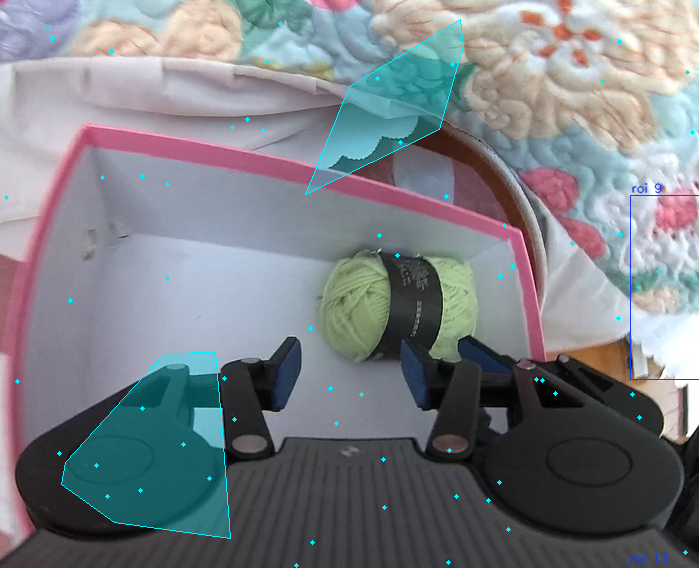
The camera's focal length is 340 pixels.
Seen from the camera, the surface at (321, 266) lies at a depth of 26 cm.
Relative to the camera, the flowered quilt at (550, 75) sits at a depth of 12 cm.
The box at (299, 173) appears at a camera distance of 16 cm.
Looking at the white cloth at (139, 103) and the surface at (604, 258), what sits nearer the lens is the white cloth at (139, 103).
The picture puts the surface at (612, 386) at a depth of 15 cm.
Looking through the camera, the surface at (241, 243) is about 23 cm away.
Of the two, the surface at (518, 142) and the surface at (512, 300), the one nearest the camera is the surface at (518, 142).
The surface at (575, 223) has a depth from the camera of 21 cm.
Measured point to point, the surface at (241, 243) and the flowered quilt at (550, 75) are 22 cm apart.
